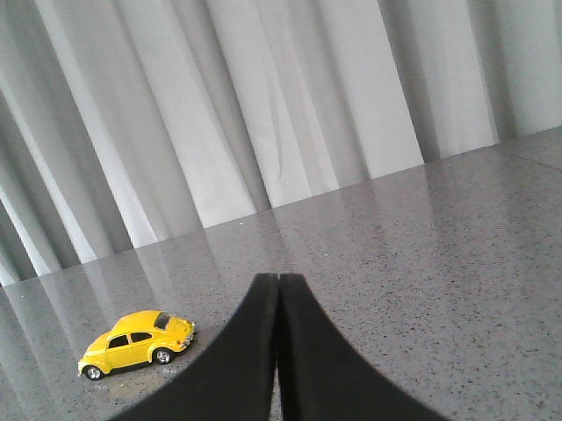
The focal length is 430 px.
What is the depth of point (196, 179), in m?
0.773
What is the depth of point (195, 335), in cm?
43.0
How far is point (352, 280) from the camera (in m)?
0.430
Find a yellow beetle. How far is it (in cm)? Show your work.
Pixel: (149, 335)
Endpoints: (84, 353), (194, 327)
Size in the image = sqrt((194 - 84)**2 + (353 - 327)**2) = 113 px
Actual size ~ 10.2 cm
Depth = focal length * actual size / size in the image = 430 * 10.2 / 113 = 38.8 cm
